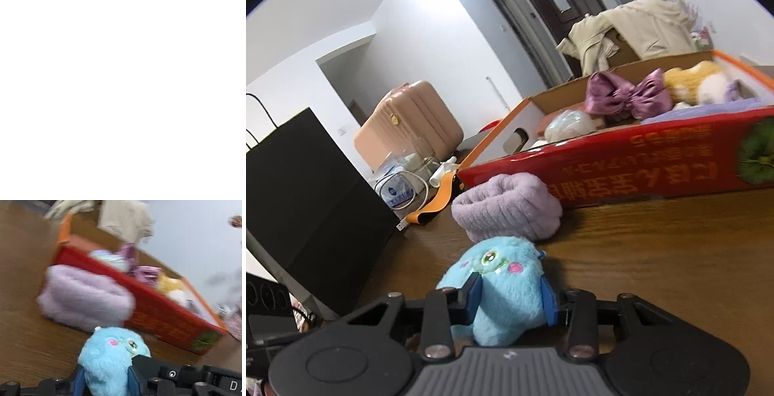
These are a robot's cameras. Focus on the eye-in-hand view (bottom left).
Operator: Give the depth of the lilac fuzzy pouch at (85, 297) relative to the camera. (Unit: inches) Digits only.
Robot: 8.0
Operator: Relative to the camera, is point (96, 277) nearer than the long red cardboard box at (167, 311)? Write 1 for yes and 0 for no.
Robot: 1
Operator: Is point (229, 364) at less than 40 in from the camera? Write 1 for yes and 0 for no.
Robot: 1
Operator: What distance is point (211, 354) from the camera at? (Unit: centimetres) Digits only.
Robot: 42.5
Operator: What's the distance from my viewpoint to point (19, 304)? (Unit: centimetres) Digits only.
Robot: 20.5
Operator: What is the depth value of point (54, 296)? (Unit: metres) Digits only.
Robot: 0.199
